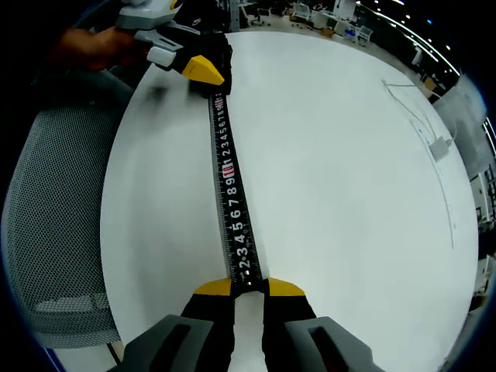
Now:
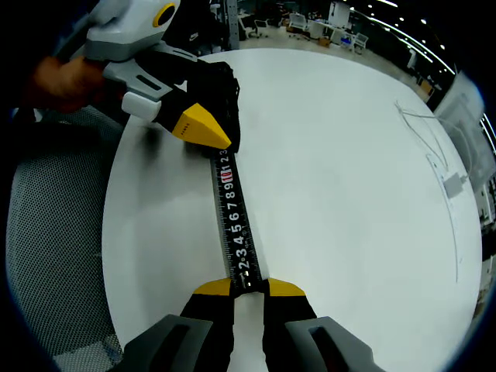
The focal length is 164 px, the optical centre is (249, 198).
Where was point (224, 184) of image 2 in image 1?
[215, 106]
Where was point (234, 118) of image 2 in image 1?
[226, 67]
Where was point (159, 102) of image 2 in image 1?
[174, 53]
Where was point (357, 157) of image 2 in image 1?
[331, 103]
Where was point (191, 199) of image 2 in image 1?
[189, 124]
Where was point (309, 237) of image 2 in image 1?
[284, 147]
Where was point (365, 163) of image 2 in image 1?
[339, 107]
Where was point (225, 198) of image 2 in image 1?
[215, 113]
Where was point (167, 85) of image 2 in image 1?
[180, 44]
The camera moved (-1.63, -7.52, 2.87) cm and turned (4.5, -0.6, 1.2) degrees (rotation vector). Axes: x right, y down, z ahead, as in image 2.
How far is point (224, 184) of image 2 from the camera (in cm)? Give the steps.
Same point in image 1: (215, 106)
Lens distortion: too large to triangulate
Estimated depth ≈ 13.5 cm
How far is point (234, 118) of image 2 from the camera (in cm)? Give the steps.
Same point in image 1: (226, 67)
Lens distortion: too large to triangulate
Estimated depth ≈ 13.9 cm
